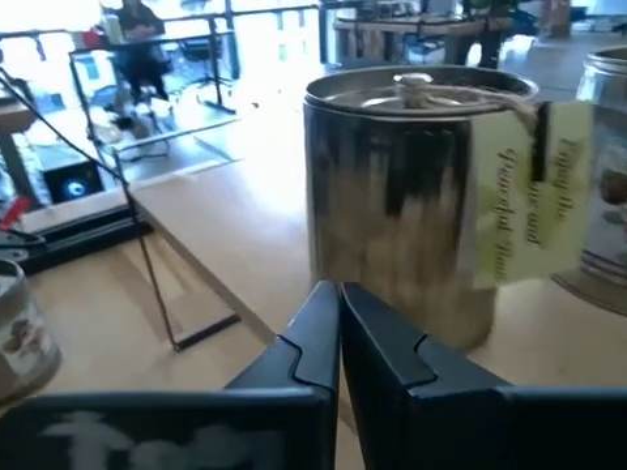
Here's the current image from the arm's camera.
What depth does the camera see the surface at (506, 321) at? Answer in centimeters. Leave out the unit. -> 15.3
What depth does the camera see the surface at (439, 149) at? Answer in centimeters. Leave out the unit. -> 12.0
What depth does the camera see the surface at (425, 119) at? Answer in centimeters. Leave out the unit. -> 11.8
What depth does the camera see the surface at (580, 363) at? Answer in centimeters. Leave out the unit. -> 13.4
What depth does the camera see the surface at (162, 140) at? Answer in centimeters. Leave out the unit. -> 302.0
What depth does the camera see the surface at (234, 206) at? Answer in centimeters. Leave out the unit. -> 25.9
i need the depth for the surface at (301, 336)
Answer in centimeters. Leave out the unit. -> 7.5
